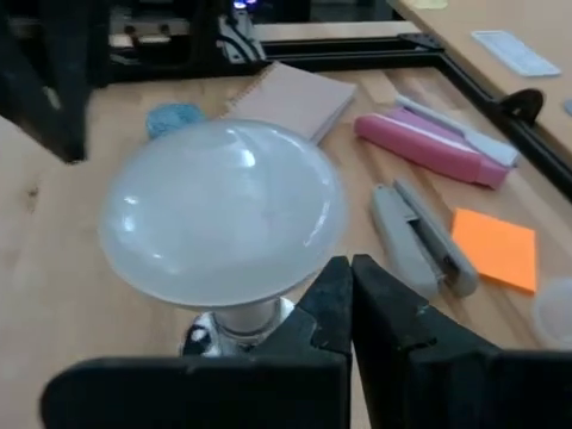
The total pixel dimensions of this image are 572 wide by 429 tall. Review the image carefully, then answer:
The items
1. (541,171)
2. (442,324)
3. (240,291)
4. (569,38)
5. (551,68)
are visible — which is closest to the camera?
(442,324)

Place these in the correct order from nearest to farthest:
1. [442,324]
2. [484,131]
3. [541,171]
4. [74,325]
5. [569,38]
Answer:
1. [442,324]
2. [74,325]
3. [541,171]
4. [484,131]
5. [569,38]

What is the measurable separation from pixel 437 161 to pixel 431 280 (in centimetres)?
16.7

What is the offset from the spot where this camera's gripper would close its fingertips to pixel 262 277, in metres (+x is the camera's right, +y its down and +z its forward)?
(-0.026, 0.002, 0.020)

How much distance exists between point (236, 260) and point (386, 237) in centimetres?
22.1

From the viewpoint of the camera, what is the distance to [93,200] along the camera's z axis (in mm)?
377

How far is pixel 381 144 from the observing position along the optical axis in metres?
0.437

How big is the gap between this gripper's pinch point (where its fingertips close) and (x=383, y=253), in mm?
241

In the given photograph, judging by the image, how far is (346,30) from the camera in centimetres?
67.2

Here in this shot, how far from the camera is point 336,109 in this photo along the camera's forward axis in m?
0.472

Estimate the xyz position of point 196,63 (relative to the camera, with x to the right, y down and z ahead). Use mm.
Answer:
(-120, -203, 530)

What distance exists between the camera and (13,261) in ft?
1.074

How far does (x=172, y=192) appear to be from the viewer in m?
0.141

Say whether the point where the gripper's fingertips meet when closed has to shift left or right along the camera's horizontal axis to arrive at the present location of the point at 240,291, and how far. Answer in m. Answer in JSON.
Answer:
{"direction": "left", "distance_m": 0.033}

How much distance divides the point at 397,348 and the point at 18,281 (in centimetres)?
34.0

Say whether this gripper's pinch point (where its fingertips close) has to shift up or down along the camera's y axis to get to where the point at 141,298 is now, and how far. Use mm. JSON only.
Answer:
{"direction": "down", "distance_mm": 46}

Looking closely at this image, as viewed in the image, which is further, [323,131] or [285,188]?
[323,131]

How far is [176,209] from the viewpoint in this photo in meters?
0.137

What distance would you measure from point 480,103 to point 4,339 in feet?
1.842

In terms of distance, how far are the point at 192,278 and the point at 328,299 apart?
61 millimetres

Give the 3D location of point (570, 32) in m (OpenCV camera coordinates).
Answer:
(0.574, -0.367, 0.732)

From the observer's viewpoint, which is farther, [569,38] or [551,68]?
[569,38]

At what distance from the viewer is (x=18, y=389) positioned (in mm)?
260

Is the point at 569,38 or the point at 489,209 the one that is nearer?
the point at 489,209

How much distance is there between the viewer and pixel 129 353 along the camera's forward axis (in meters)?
0.276

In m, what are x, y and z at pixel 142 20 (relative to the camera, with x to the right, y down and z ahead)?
(-0.079, -0.107, 0.219)

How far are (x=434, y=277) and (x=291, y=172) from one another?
19.5 centimetres
